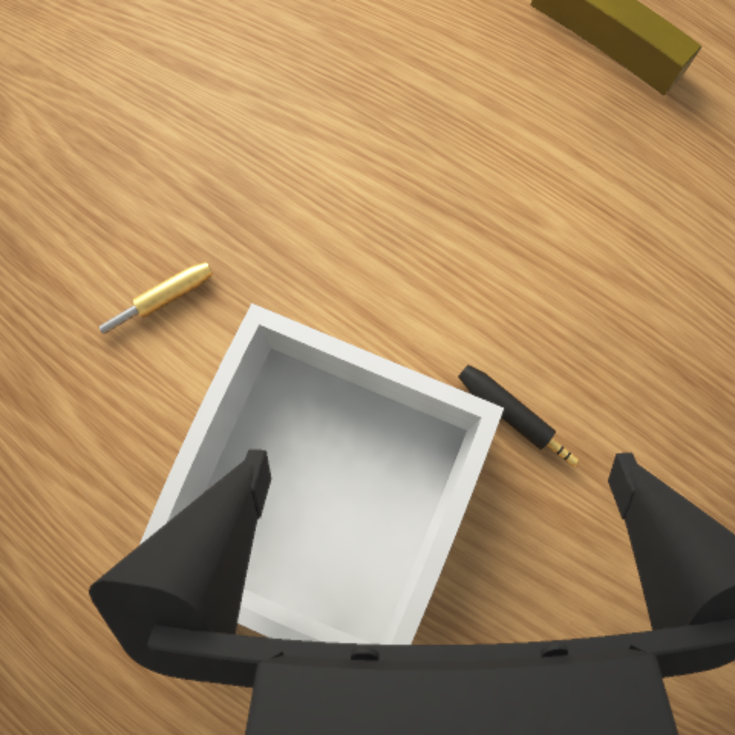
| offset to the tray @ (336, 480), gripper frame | Left by 3.5 centimetres; down by 3.2 centimetres; forward by 2.9 centimetres |
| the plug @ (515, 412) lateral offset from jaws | Right by 2.8 centimetres |
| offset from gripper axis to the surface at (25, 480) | Left by 16.2 centimetres; down by 3.0 centimetres |
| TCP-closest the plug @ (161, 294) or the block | The plug |
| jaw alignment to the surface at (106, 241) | Left by 13.9 centimetres; up by 3.8 centimetres |
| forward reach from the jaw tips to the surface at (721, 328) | 8.8 centimetres |
